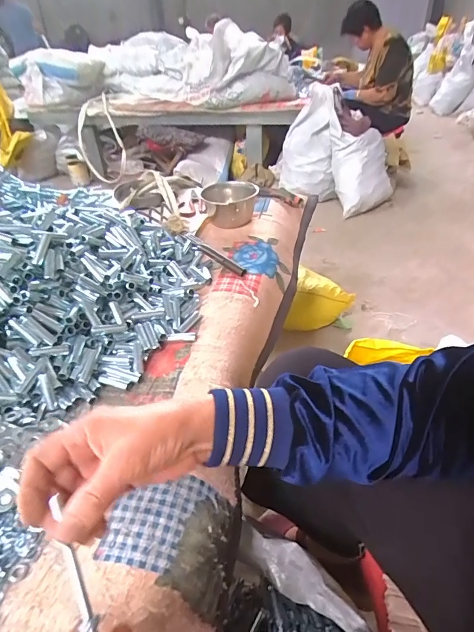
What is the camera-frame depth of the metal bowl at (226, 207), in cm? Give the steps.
Opposite edges: (201, 193), (258, 193)
Physical size parallel to the image plane ≈ 12.2 cm
Apparent size = 258 - 201 = 57 px
Focal length ≈ 390 px
Distance from the camera = focal length × physical size / apparent size = 390 × 12.2 / 57 = 83.5 cm
